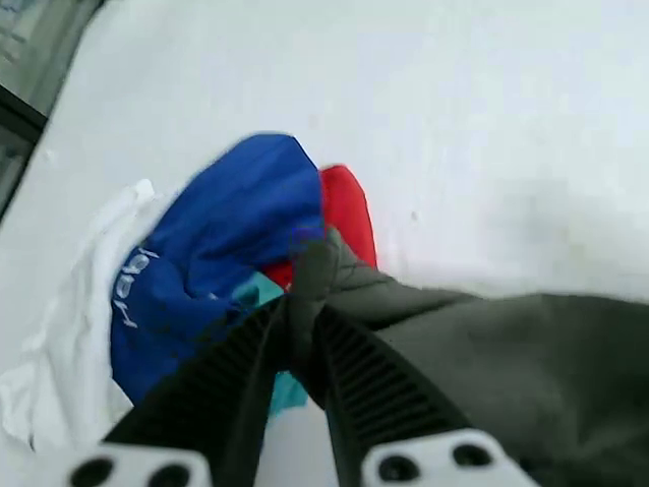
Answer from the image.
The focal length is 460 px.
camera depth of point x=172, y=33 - 44.5cm.
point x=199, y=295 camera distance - 28.1cm.
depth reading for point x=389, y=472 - 7.5cm.
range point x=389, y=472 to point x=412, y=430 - 1.0cm.
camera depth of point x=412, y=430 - 8.3cm.
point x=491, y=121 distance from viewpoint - 33.5cm.
